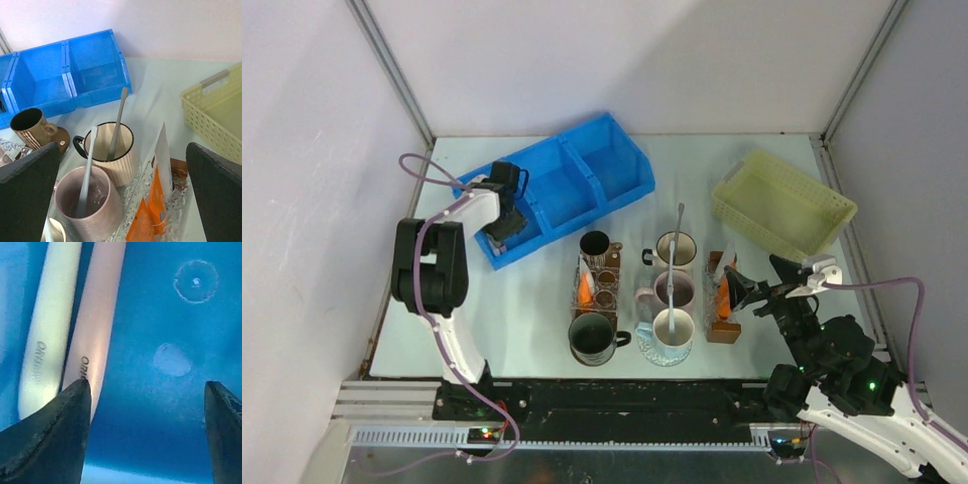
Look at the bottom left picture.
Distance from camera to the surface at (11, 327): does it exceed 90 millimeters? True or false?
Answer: true
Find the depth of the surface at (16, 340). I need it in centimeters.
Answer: roughly 16.4 centimeters
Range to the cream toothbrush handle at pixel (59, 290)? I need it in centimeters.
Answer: roughly 14.8 centimeters
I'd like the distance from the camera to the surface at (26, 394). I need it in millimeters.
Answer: roughly 165 millimeters
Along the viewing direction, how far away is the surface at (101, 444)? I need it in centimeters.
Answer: roughly 18.3 centimeters
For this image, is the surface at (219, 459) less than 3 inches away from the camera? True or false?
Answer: false
